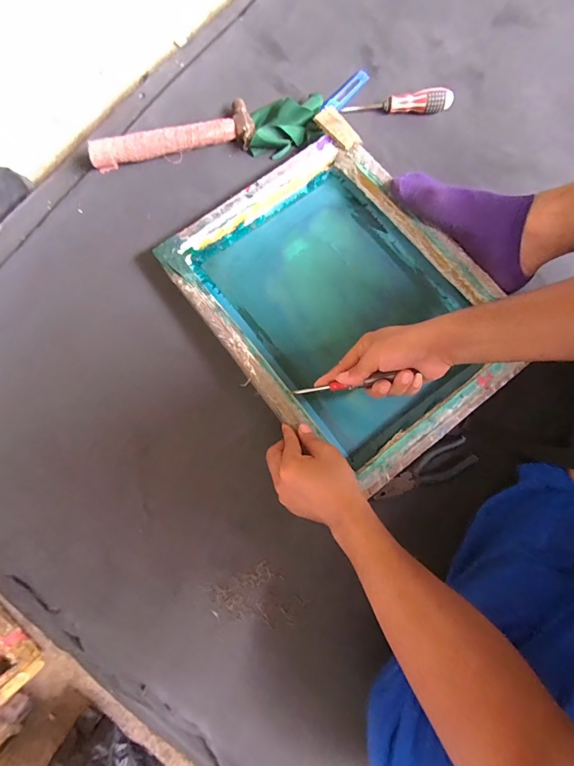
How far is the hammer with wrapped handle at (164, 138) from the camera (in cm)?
59.8
